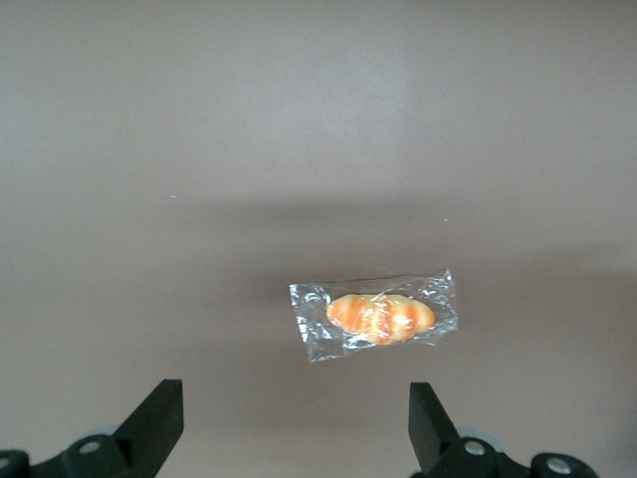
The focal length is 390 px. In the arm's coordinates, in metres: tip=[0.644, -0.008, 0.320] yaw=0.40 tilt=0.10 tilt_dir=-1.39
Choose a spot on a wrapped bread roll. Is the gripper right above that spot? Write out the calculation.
Wrapped bread roll: pixel (377, 317)
Spot straight below the gripper: (315, 217)
Error right in the image ~ 0.075 m
Error up in the image ~ -0.116 m
Image right, in the arm's axes = (cos(yaw), sin(yaw)) = (cos(0.40), sin(0.40)) = (0.921, 0.389)
Image up, in the arm's axes = (-sin(yaw), cos(yaw)) = (-0.389, 0.921)
Move = error right * image right + error up * image up = 0.075 * (0.921, 0.389) + (-0.116) * (-0.389, 0.921) = (0.114, -0.078) m
Goal = tip + move = (0.644, -0.008) + (0.114, -0.078) = (0.758, -0.086) m
Length of the move = sqrt(0.114**2 + (-0.078)**2) = 0.138 m
Lined up (within 0.02 m)? 0.138 >= 0.02, so no
